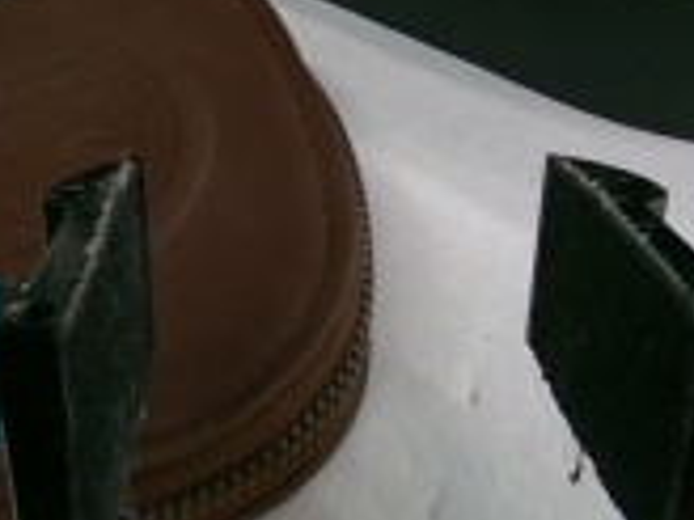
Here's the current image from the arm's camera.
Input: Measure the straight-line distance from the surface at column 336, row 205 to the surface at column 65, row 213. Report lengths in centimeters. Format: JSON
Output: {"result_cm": 5.1}
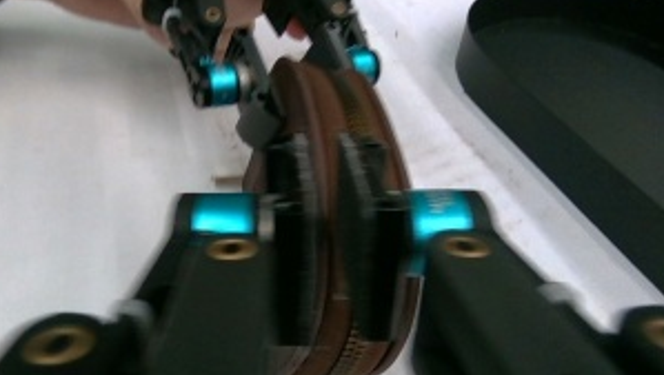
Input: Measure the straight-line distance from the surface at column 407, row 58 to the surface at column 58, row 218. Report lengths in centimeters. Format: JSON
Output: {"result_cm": 22.6}
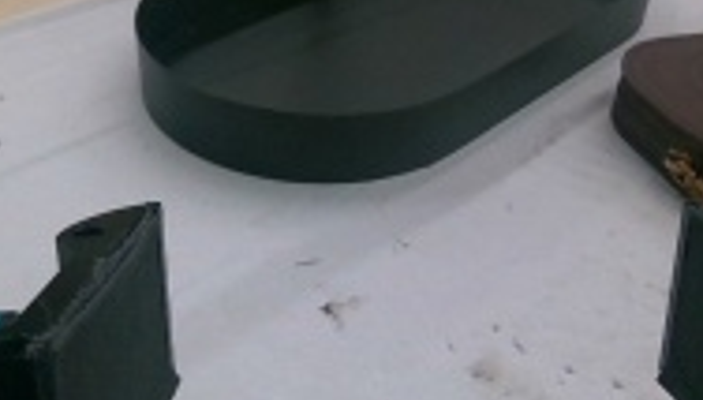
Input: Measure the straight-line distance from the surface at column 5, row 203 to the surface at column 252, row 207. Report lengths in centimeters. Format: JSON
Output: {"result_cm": 8.7}
